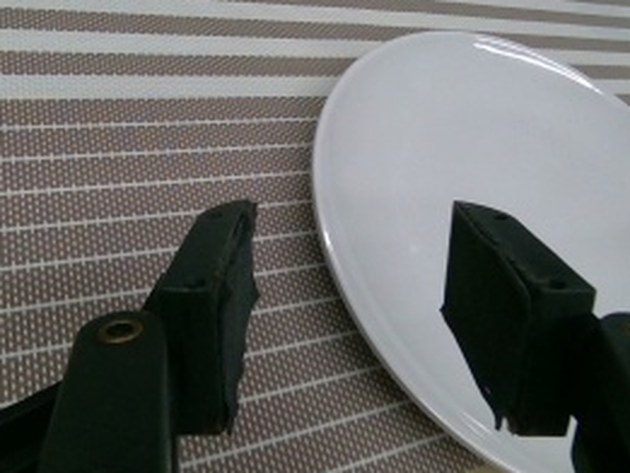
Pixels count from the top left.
The estimated distance from the plate located at 534,172 to the mat located at 76,136 is 0.191 m.
Between point 549,459 and the plate located at 534,172, the lens is nearest to point 549,459.
The z-distance from the camera to the mat located at 76,136 is 0.176 m.
The camera depth at point 421,249 is 0.195 m.
Subtracting the depth of point 532,377 from that of point 47,341 gives 0.069 m.
In camera coordinates, point 25,423 has a depth of 0.066 m.
